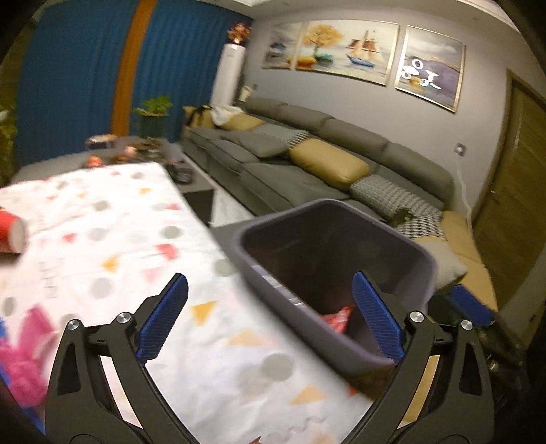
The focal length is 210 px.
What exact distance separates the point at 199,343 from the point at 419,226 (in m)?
0.86

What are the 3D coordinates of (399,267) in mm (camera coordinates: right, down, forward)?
(210, 81, 287)

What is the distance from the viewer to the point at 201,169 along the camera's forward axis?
207.7cm

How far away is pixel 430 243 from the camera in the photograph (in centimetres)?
49.3

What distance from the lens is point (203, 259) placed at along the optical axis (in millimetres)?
250

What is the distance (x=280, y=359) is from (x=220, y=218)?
4.394ft

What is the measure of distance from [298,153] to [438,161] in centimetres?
121.5

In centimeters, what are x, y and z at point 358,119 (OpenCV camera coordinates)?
(82.9, -92.9, 169.8)

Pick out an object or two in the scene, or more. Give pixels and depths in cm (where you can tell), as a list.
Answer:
- red cup (10,235)
- patterned tablecloth (102,239): 21.5 cm

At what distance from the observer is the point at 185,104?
2616 mm

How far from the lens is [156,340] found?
66 mm

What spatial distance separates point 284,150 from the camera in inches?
67.59

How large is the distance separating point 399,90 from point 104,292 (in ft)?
6.95

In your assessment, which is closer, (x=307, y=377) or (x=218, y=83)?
(x=307, y=377)

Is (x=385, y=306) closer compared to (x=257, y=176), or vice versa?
(x=385, y=306)

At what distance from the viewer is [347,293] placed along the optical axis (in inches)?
14.30

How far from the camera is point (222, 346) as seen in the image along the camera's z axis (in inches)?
6.28

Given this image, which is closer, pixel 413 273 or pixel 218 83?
pixel 413 273
